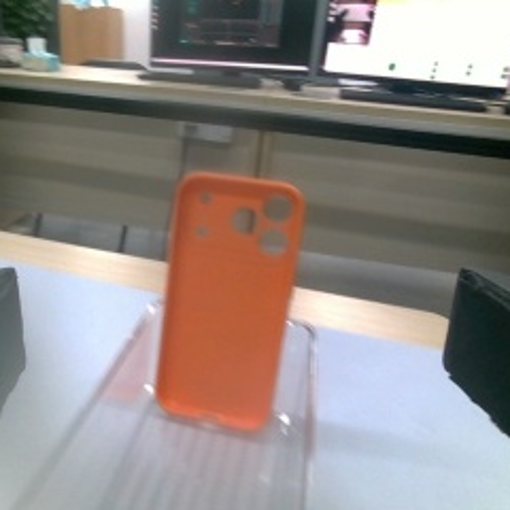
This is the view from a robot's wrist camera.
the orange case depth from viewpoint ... 27.1 centimeters
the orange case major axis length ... 15.3 centimeters
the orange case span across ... 7.4 centimeters
